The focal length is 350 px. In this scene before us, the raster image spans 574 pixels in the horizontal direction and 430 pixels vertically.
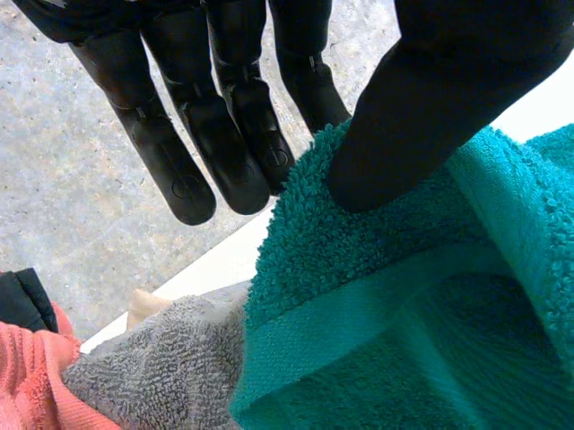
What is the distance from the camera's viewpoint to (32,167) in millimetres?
477

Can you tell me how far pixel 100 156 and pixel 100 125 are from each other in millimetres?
43

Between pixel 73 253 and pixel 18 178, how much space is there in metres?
0.124

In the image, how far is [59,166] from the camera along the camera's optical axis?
0.488m

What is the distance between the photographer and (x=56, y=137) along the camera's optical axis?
481 mm

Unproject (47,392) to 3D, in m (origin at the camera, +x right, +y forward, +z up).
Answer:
(-0.126, 0.183, -0.092)

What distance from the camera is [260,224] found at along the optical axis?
552mm

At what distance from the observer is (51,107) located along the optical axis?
472 mm

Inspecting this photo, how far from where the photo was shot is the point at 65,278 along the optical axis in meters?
0.516

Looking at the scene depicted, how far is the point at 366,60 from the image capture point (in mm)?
621

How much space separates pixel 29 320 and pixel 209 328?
15.7cm

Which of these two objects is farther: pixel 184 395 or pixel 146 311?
pixel 146 311

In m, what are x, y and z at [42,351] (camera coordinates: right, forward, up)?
(-0.142, 0.202, -0.077)

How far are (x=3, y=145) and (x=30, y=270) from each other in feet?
1.017

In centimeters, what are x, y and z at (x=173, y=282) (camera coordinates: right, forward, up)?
(-17.8, 54.9, -10.1)

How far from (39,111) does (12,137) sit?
0.049 m

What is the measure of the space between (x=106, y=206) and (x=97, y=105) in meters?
0.144

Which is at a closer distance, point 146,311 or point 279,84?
point 146,311

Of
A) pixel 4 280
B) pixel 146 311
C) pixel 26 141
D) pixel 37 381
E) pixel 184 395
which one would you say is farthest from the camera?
pixel 26 141

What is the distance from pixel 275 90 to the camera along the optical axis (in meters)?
0.576

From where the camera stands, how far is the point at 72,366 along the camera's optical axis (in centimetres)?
18.9

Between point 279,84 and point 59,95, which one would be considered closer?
point 59,95

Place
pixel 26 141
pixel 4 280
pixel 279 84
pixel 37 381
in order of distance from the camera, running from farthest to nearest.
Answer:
pixel 279 84, pixel 26 141, pixel 4 280, pixel 37 381
